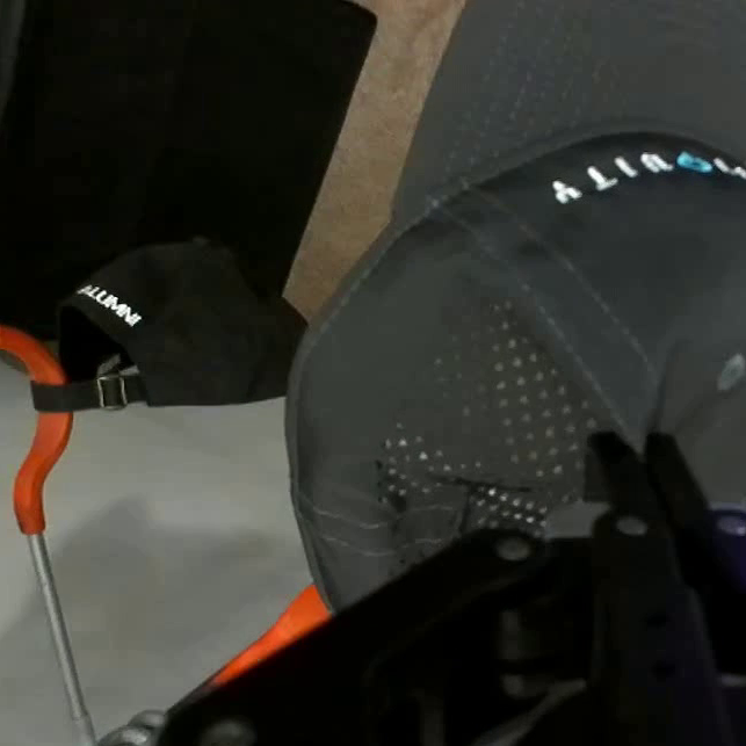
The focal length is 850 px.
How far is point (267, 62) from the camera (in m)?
1.261
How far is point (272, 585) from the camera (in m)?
1.094
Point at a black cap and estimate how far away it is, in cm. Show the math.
Position in the image: (173, 340)
Opposite edges: (163, 245), (170, 405)
Apparent size = sqrt((170 - 163)^2 + (405 - 245)^2) = 160 px
Physical size: about 10.9 cm
Depth = focal length * physical size / apparent size = 850 * 10.9 / 160 = 57.9 cm
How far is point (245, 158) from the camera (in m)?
1.331
